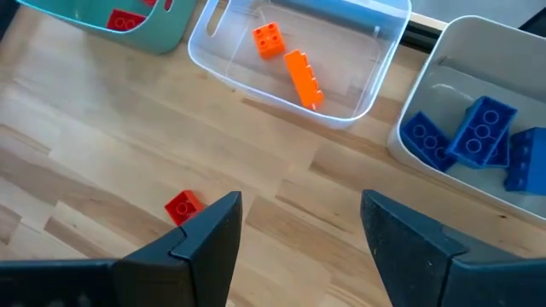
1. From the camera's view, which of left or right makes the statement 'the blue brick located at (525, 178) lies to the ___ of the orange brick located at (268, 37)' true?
right
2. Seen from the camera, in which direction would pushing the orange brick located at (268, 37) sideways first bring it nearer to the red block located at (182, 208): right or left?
left
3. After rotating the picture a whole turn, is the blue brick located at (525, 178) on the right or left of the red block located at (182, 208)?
right
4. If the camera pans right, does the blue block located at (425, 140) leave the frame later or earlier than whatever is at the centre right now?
later
